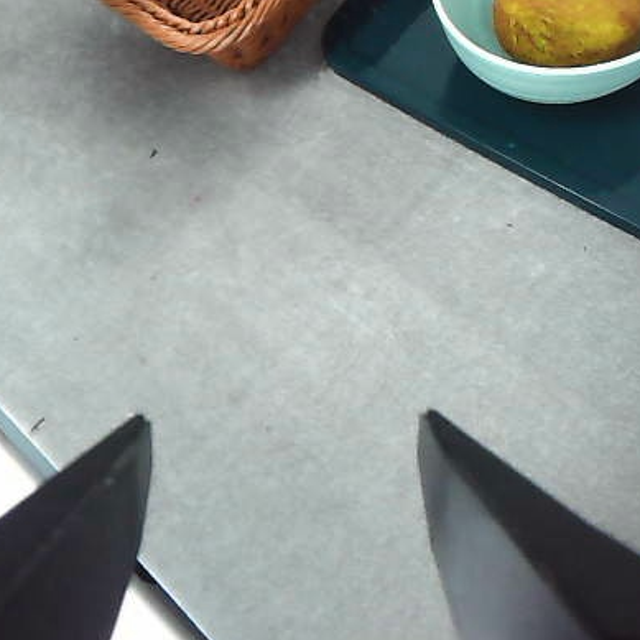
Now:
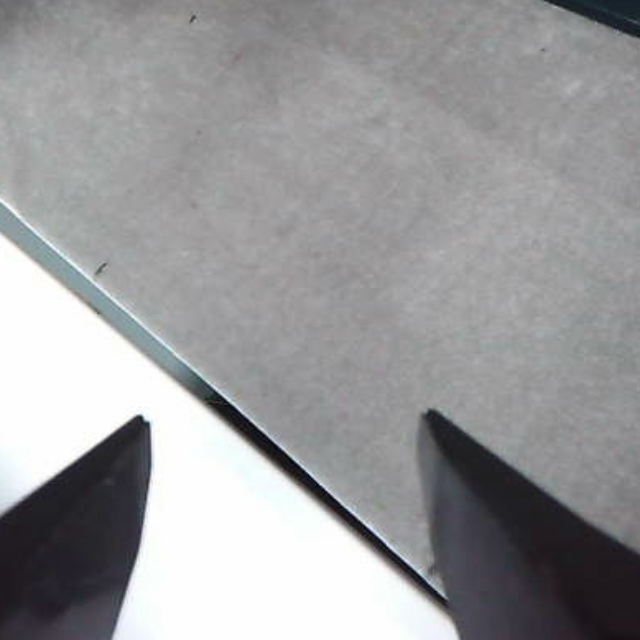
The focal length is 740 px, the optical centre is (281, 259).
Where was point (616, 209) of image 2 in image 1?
[580, 408]
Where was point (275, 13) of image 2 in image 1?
[239, 157]
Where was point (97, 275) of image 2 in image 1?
[34, 432]
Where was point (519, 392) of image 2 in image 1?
hidden
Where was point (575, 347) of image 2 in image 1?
hidden
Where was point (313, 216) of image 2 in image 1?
[267, 384]
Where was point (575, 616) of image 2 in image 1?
on the gripper
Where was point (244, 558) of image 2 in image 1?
out of view
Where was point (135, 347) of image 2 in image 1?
hidden
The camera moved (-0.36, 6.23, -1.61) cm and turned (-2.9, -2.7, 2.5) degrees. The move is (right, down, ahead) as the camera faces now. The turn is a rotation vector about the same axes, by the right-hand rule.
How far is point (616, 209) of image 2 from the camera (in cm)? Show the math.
Same point in image 1: (580, 408)
Lens distortion: small
Without the rotation = (580, 408) rotated by (2.9, 2.7, -2.5) degrees = (624, 358)
Disparity in y = 358 - 209 = 149 px
Pixels from centre = 358 - 259 = 99 px
Depth = (focal length * move down - pixels from centre * move ahead) / disparity = (740 * 6.23 - 99 * (-1.61)) / 149 = (4610.2 - (-159.39)) / 149 = 4769.59 / 149 = 32.0 cm
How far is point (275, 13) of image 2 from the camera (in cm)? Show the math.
Same point in image 1: (239, 157)
Lens distortion: small
Without the rotation = (239, 157) rotated by (2.9, 2.7, -2.5) degrees = (268, 120)
Disparity in y = 120 - 13 = 107 px
Pixels from centre = 120 - 259 = -139 px
Depth = (focal length * move down - pixels from centre * move ahead) / disparity = (740 * 6.23 - (-139) * (-1.61)) / 107 = (4610.2 - 223.79) / 107 = 4386.41 / 107 = 41.0 cm
